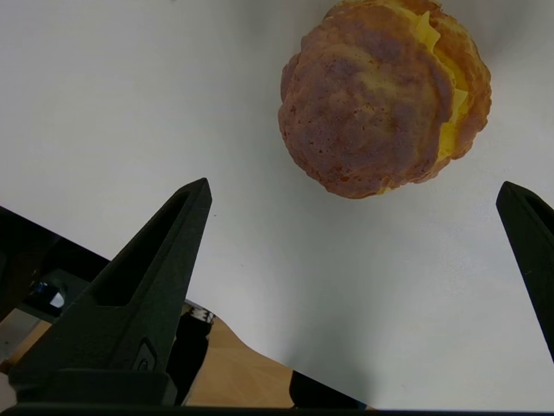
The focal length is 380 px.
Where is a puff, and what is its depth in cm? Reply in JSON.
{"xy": [384, 95], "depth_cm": 11.1}
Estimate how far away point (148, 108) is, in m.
0.193
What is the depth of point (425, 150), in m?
0.121
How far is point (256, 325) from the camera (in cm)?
29.0
